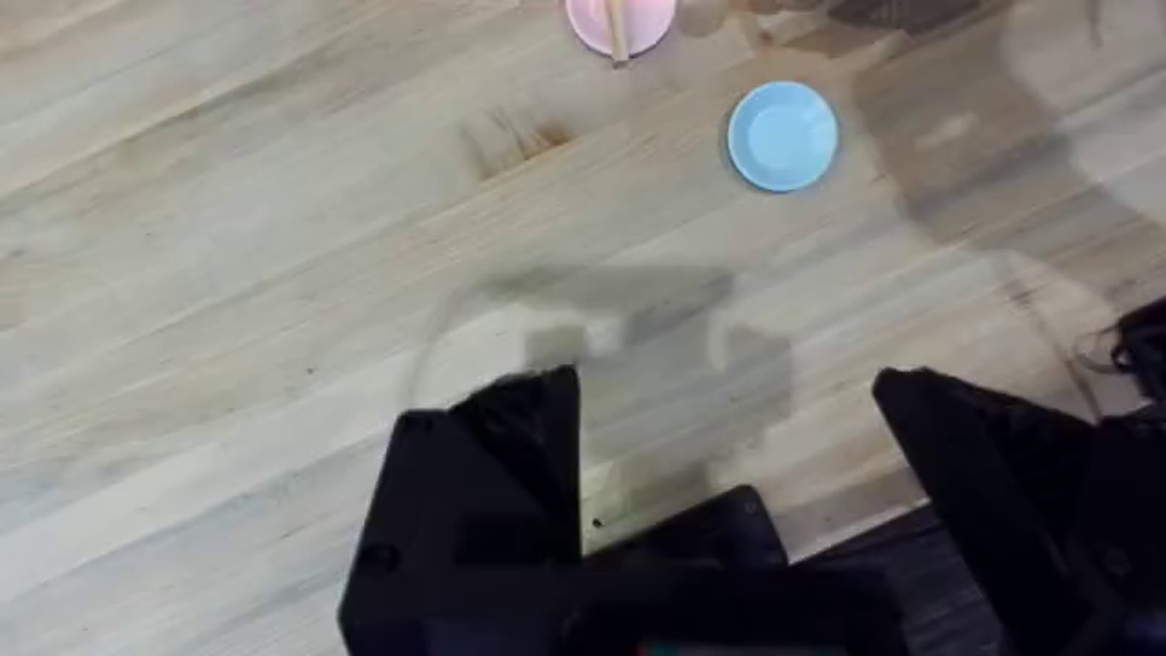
<question>Is the width of the light blue plate at pixel <784, 124> above 1 in? True or false?</question>
<answer>True</answer>
<question>Please tell me the depth of the light blue plate at pixel <784, 124> as seen from the camera. [inches]</question>
<answer>19.1 in</answer>
<question>Please tell me the depth of the pink plate at pixel <649, 35> as seen from the camera. [inches]</question>
<answer>18.9 in</answer>
